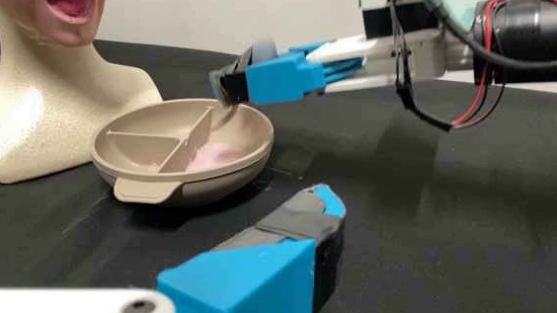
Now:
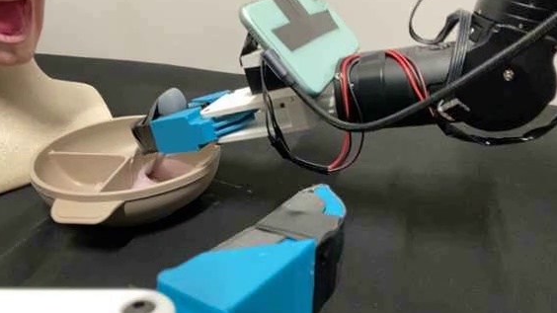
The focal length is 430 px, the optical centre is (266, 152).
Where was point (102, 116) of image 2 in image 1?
[153, 99]
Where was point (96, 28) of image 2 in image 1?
[143, 14]
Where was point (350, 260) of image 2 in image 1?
[408, 251]
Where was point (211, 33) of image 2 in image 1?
[258, 20]
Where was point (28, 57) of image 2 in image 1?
[90, 39]
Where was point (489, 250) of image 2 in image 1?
[556, 248]
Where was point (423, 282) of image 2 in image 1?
[486, 278]
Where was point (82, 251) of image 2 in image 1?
[140, 229]
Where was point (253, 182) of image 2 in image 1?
[304, 169]
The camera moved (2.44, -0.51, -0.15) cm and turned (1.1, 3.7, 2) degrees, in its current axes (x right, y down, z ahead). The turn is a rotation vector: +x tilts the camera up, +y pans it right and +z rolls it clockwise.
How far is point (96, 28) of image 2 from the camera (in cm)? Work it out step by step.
Match in image 1: (143, 14)
Lens distortion: small
Without the rotation = (143, 14) rotated by (-1.1, -3.7, -2) degrees = (108, 25)
Parallax in x = 108 - 96 = 12 px
Pixels from centre = 108 - 266 = -158 px
Depth = (focal length * move right - pixels from centre * move ahead) / parallax = (430 * 2.44 - (-158) * (-0.15)) / 12 = (1049.2 - 23.7) / 12 = 1025.5 / 12 = 85.5 cm
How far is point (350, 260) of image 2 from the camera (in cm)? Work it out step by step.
Match in image 1: (408, 251)
Lens distortion: small
Without the rotation = (408, 251) rotated by (-1.1, -3.7, -2) degrees = (382, 253)
Parallax in x = 382 - 350 = 32 px
Pixels from centre = 382 - 266 = 116 px
Depth = (focal length * move right - pixels from centre * move ahead) / parallax = (430 * 2.44 - 116 * (-0.15)) / 32 = (1049.2 - (-17.4)) / 32 = 1066.6 / 32 = 33.3 cm
